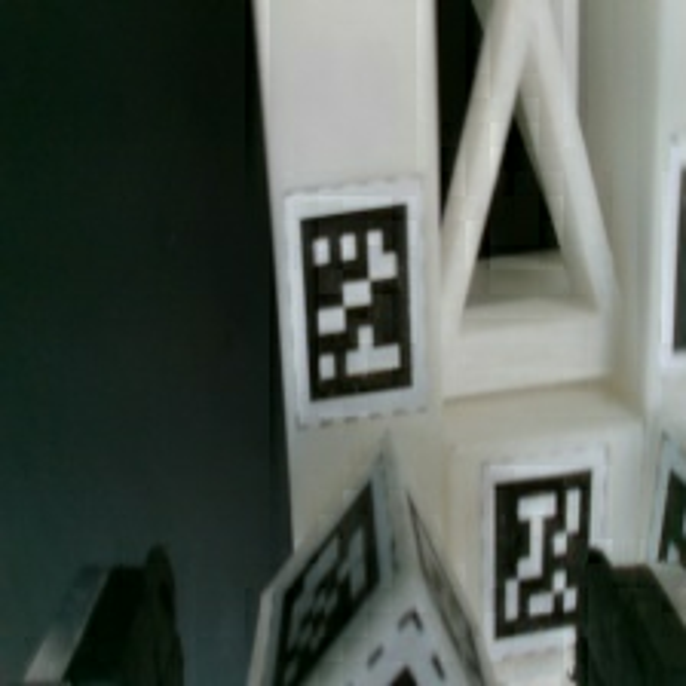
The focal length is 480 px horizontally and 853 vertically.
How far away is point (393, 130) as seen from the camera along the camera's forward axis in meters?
0.087

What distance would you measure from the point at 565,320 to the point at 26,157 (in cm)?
18.4

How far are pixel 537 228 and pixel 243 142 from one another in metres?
0.112

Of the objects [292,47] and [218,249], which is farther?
[218,249]

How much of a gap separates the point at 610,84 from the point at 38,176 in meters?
0.186

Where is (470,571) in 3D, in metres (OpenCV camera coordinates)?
(0.025, 0.027, 0.101)

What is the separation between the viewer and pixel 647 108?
94mm

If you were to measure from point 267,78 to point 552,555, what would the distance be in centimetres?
7.8

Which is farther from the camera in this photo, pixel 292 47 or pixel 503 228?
pixel 503 228

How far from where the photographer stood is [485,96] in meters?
0.098

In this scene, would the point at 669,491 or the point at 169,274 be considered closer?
the point at 669,491

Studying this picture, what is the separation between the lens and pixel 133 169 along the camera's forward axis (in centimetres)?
18.0

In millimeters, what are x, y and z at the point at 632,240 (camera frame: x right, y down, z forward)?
(58, -11, 98)

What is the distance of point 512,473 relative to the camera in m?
0.098

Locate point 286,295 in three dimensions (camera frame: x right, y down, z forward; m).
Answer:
(-0.012, -0.004, 0.091)

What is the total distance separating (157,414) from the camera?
19.4 centimetres

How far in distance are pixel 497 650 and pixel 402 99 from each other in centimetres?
6.8

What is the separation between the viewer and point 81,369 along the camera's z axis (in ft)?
0.624

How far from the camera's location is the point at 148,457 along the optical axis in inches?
7.75

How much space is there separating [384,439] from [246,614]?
5.41 inches

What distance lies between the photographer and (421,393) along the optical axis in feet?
0.312
